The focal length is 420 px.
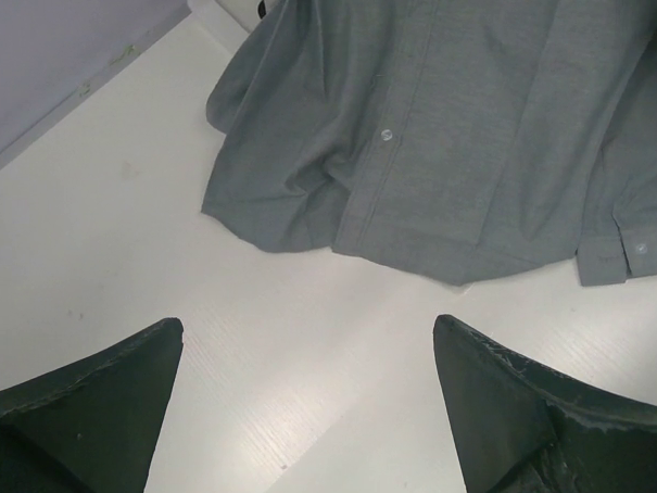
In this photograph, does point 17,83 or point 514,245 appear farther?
point 17,83

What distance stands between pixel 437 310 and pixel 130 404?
1.225 ft

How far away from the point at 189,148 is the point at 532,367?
19.14 inches

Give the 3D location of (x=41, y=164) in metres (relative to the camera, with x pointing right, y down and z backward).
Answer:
(-0.353, -0.101, -0.516)

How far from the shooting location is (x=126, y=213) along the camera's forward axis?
0.493 meters

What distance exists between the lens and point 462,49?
0.403 metres

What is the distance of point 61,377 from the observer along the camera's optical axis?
90 mm

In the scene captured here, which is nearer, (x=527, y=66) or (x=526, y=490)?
(x=526, y=490)

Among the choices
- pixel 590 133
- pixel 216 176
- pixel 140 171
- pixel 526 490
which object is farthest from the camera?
pixel 140 171

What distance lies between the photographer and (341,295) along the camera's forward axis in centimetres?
45.1

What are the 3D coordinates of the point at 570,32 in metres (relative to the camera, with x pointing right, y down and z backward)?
(0.207, -0.184, -0.360)

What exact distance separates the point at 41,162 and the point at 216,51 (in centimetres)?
25.6

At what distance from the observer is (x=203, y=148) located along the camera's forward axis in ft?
1.657

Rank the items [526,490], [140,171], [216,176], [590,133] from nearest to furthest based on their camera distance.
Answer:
1. [526,490]
2. [590,133]
3. [216,176]
4. [140,171]

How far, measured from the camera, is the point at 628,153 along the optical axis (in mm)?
441

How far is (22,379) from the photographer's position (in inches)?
17.82

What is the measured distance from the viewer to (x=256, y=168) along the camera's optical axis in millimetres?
450

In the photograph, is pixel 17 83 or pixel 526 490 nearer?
pixel 526 490

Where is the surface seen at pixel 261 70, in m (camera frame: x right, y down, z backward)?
(-0.063, -0.165, -0.397)

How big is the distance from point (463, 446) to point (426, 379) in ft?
1.068

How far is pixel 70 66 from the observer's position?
21.05 inches

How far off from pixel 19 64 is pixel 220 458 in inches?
19.61

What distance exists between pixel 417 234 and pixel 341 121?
0.137 metres
